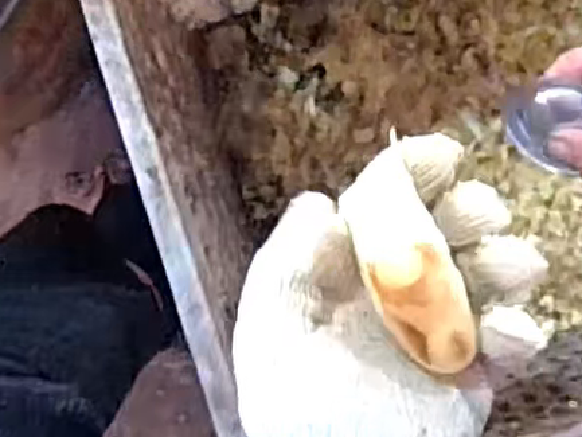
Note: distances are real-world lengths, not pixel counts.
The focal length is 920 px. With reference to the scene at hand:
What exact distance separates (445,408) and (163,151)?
212mm

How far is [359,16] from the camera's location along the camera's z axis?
2.350 feet

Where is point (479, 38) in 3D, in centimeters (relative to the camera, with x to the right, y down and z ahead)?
(14.5, -13.9, 68.7)

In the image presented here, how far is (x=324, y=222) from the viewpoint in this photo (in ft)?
1.10

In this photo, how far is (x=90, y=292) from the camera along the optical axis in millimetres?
518

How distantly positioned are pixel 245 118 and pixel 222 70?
0.05m

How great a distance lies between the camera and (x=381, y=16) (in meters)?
0.71

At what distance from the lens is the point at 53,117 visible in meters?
0.74

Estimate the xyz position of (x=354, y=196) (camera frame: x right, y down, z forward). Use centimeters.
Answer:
(2.5, -0.8, 34.9)

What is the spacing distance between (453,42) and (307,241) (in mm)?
421

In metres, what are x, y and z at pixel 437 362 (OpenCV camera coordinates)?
(0.054, 0.052, 0.336)

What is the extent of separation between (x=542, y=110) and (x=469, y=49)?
0.800 ft

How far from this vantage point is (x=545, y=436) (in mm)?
460

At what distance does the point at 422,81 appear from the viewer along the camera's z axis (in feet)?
2.24

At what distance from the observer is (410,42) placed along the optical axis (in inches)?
27.42

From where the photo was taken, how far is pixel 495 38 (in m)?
0.68

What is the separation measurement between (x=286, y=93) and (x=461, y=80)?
134 millimetres
